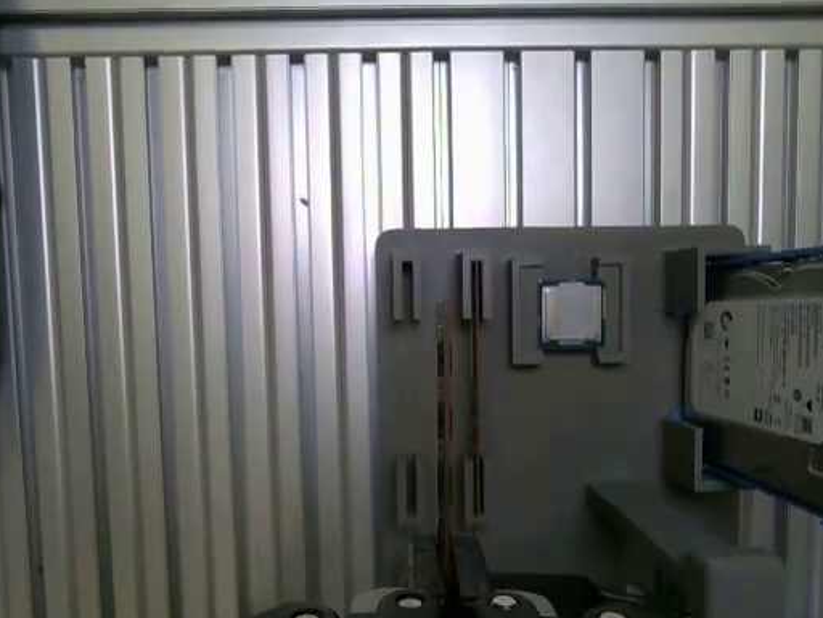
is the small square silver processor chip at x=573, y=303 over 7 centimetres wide no
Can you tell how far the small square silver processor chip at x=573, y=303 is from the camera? about 34.1 centimetres
